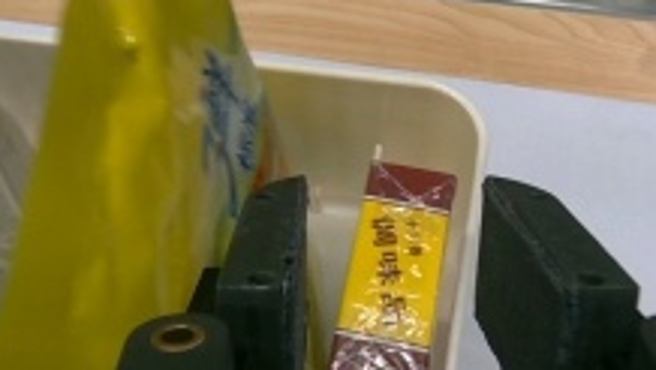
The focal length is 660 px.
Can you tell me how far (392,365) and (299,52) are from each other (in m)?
0.260

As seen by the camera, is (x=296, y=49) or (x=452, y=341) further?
(x=296, y=49)

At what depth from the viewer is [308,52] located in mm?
377

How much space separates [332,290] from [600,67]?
0.652ft

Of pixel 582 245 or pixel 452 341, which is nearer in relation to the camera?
pixel 582 245

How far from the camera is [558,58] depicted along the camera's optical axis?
36.2cm

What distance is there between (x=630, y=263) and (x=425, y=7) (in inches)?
7.49

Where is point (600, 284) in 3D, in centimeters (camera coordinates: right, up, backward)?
(3.1, -1.1, -7.3)

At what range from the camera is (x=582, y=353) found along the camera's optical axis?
7.3 cm

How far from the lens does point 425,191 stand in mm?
168

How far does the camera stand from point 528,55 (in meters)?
0.365

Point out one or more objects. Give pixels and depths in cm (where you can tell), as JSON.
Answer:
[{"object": "small yellow-and-red box", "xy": [392, 281], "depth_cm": 15.7}, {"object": "pouch", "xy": [139, 130]}]

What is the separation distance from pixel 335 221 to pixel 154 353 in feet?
0.761

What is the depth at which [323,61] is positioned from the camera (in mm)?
372

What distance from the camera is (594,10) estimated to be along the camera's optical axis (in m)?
1.123

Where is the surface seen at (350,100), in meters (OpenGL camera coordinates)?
(0.008, 0.030, -0.237)

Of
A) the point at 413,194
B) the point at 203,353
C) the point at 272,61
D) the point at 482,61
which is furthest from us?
the point at 482,61

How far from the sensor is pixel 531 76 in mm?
358
